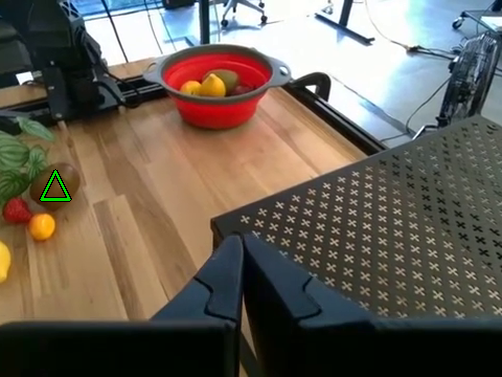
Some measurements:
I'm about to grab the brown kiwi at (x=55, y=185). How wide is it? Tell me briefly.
A grasp on the brown kiwi at (x=55, y=185) requires a jaw opening of about 6.8 cm.
